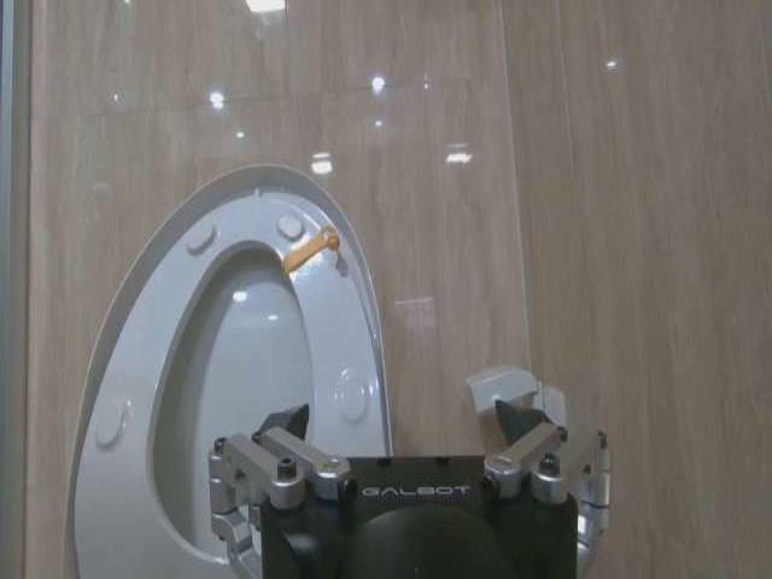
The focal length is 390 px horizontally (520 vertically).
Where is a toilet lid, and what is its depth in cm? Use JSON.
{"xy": [218, 340], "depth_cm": 55.1}
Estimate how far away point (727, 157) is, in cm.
31.6
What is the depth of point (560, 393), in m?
0.661
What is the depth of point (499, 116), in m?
0.859
